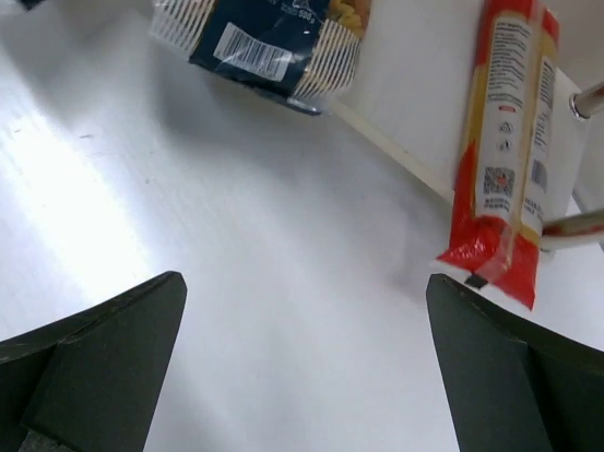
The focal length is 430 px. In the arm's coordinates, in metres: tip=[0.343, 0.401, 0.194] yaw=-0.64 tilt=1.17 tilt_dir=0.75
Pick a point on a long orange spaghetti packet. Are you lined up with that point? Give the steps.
Long orange spaghetti packet: at (504, 159)
Spot straight below the gripper: (215, 311)
Error right in the picture ≈ 0.189 m
Error up in the picture ≈ 0.112 m
Picture right, in the arm's axes = (cos(yaw), sin(yaw)) = (cos(-0.64), sin(-0.64)) = (0.802, -0.597)
Picture up, in the arm's axes = (-sin(yaw), cos(yaw)) = (0.597, 0.802)
Move = error right × picture right + error up × picture up = 0.189 × (0.802, -0.597) + 0.112 × (0.597, 0.802) = (0.218, -0.023) m
New position = tip + move = (0.343, 0.401) + (0.218, -0.023) = (0.561, 0.378) m
Length of the move = √(0.218² + (-0.023)²) = 0.219 m
Lined up (within 0.02 m)? 0.219 ≥ 0.02, so no
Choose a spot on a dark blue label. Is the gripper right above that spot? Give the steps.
Dark blue label: at (269, 16)
Spot straight below the gripper: (215, 311)
Error right in the picture ≈ -0.002 m
Error up in the picture ≈ 0.155 m
Picture right, in the arm's axes = (cos(yaw), sin(yaw)) = (cos(-0.64), sin(-0.64)) = (0.802, -0.597)
Picture up, in the arm's axes = (-sin(yaw), cos(yaw)) = (0.597, 0.802)
Move = error right × picture right + error up × picture up = -0.002 × (0.802, -0.597) + 0.155 × (0.597, 0.802) = (0.091, 0.126) m
New position = tip + move = (0.343, 0.401) + (0.091, 0.126) = (0.434, 0.527) m
Length of the move = √(0.091² + 0.126²) = 0.155 m
Lined up (within 0.02 m)? 0.155 ≥ 0.02, so no
